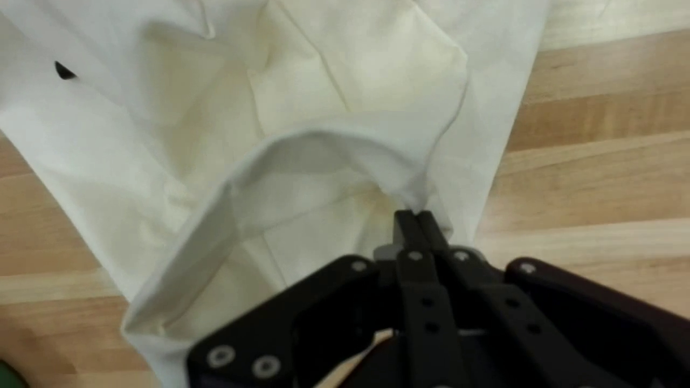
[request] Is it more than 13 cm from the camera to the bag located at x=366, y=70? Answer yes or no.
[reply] Yes
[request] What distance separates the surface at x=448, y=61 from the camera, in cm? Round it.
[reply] 21
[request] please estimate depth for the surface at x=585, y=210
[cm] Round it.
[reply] 24
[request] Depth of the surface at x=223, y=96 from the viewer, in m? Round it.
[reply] 0.22
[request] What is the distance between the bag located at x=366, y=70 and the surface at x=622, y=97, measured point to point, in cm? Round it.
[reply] 14
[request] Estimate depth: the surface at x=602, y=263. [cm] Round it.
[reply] 25
